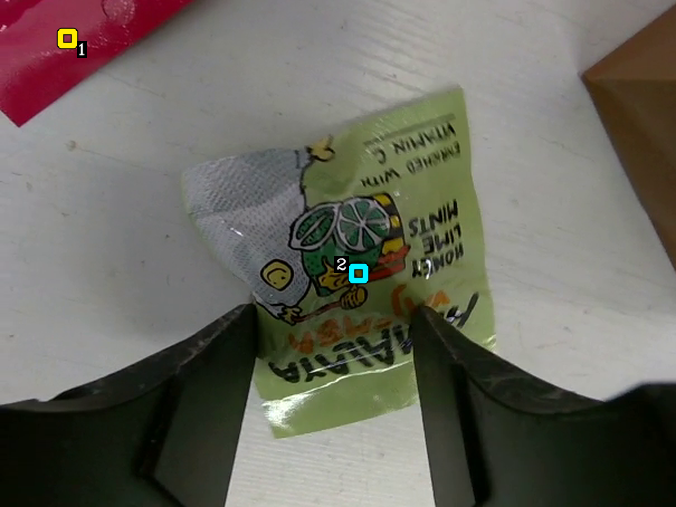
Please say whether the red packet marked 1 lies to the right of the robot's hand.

no

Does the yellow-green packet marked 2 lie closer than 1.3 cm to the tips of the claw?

no

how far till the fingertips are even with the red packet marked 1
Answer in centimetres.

~3 cm

